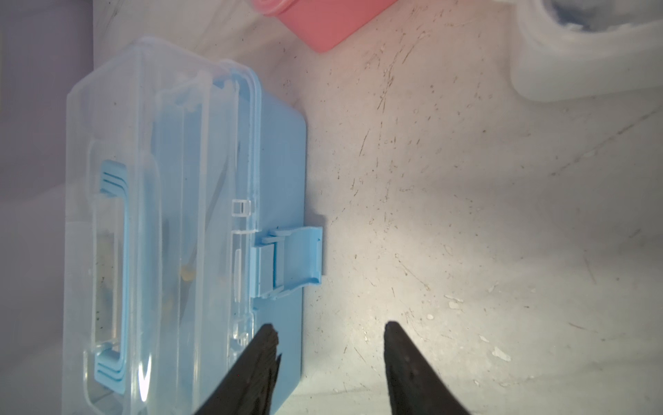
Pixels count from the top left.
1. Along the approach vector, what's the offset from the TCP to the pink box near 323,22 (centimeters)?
15.8 cm along the approach axis.
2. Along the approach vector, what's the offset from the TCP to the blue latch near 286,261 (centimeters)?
8.4 cm along the approach axis.
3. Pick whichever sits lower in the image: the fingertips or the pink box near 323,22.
The fingertips are lower in the image.
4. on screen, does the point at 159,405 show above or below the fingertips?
In the picture, the point at 159,405 is below the fingertips.
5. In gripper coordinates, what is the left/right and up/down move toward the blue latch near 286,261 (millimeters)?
The sideways and vertical offset from the gripper's axis to the blue latch near 286,261 is 34 mm to the left and 32 mm down.
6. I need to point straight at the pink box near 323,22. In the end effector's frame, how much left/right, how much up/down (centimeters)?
The sideways and vertical offset from the gripper's axis to the pink box near 323,22 is 0.5 cm to the left and 12.5 cm up.
